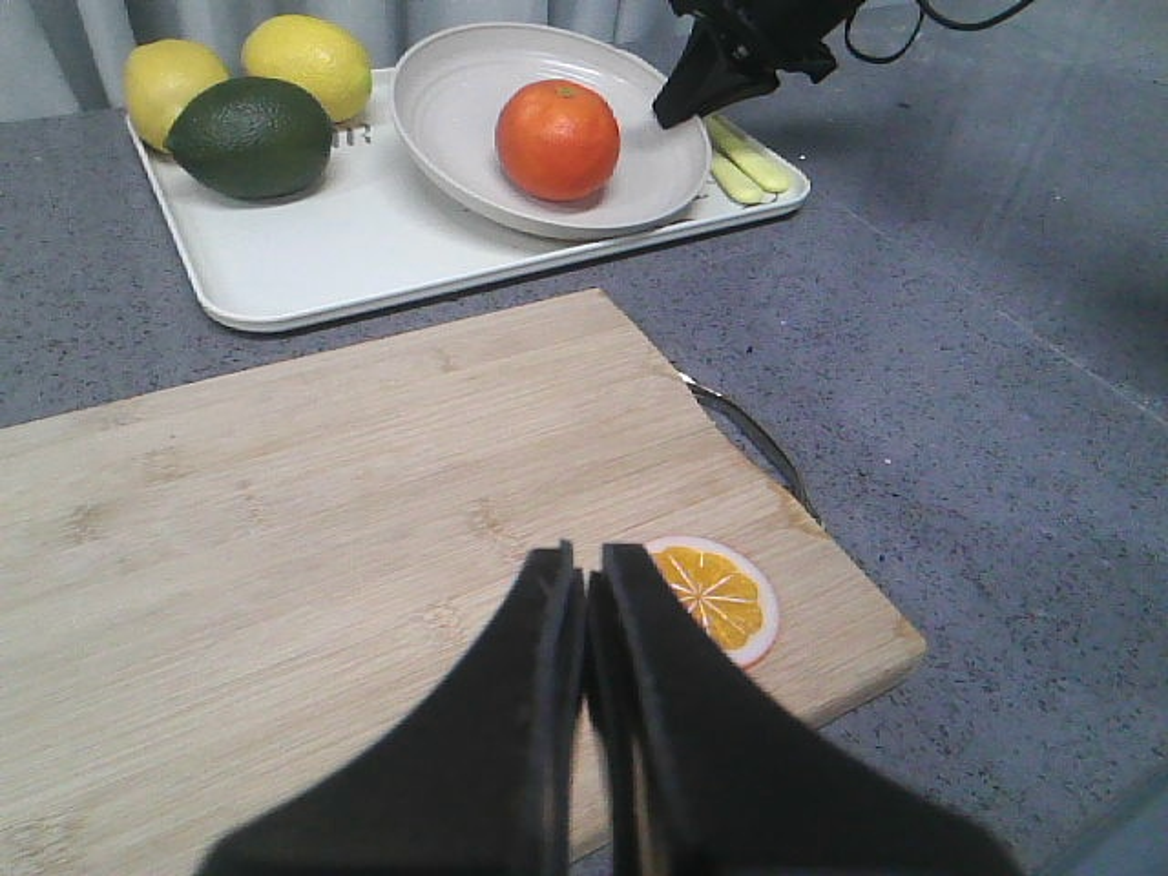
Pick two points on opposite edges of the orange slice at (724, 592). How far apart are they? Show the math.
Physical span ≈ 5.2 cm
Opposite edges: (675, 537), (771, 644)
Span in pixels = √((771 − 675)² + (644 − 537)²) = 144 px
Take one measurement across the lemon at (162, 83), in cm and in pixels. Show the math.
Physical span ≈ 6.0 cm
Opposite edges: (131, 120), (198, 43)
Span in pixels = √((198 − 131)² + (120 − 43)²) = 102 px
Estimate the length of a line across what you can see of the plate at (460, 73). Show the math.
Physical span ≈ 19.6 cm
Opposite edges: (393, 85), (703, 178)
Span in pixels = √((703 − 393)² + (178 − 85)²) = 324 px
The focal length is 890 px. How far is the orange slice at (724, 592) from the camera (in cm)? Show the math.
Depth = focal length × physical span / span in pixels = 890 × 5.2 / 144 = 32.1 cm
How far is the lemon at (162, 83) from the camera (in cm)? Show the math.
Depth = focal length × physical span / span in pixels = 890 × 6.0 / 102 = 52.4 cm
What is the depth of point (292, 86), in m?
0.50
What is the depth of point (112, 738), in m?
0.27
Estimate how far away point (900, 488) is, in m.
0.40
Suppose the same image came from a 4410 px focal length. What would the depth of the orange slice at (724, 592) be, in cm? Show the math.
Depth = focal length × physical span / span in pixels = 4410 × 5.2 / 144 = 159.2 cm
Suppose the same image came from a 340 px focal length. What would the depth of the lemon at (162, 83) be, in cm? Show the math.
Depth = focal length × physical span / span in pixels = 340 × 6.0 / 102 = 20.0 cm
